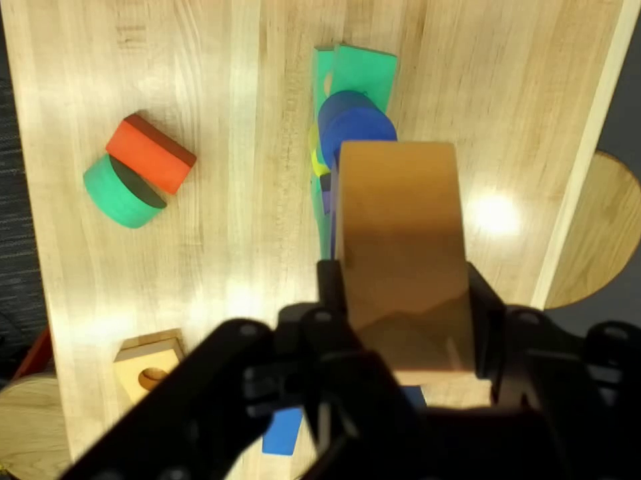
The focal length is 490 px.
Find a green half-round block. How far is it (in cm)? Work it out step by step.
Location: (123, 195)
Opposite edges: (92, 165), (148, 221)
Size in pixels = √((148 - 92)² + (221 - 165)²) = 79 px
True size ≈ 7.5 cm
Depth = focal length × true size / size in pixels = 490 × 7.5 / 79 = 46.5 cm
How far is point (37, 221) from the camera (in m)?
0.528
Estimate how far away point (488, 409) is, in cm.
9.7
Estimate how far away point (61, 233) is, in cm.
53.4
